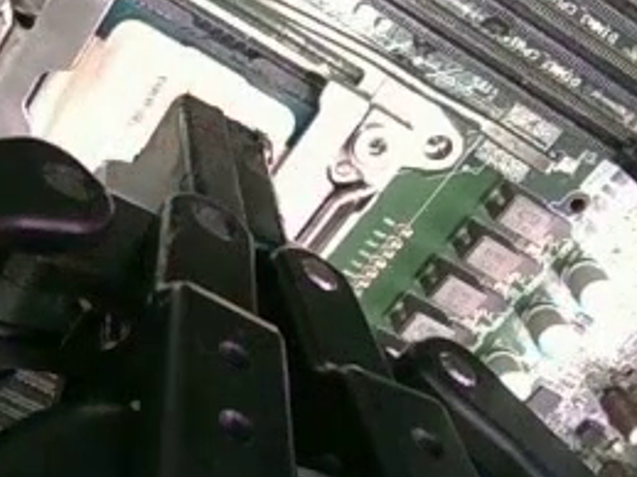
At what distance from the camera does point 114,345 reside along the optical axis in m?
0.105

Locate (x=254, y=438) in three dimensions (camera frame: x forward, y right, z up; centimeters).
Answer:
(8.3, -0.6, -1.7)

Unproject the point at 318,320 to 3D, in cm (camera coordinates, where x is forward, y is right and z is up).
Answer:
(11.7, 0.0, -1.0)

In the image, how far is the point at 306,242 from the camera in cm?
19.8

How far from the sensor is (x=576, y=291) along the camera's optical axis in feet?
0.689

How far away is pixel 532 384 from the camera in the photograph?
0.229 metres

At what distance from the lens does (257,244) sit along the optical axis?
0.129 meters

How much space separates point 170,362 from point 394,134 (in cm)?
11.1

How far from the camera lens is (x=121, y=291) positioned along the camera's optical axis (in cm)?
11.0

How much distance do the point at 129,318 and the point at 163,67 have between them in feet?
0.257

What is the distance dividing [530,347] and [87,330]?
13.4 centimetres

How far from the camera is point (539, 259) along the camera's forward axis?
213 mm

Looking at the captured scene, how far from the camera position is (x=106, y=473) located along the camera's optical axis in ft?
0.261

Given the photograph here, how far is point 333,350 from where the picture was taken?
0.112 m

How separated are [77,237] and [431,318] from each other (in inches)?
4.56

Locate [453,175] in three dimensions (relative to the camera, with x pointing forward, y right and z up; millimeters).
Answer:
(201, 26, 13)
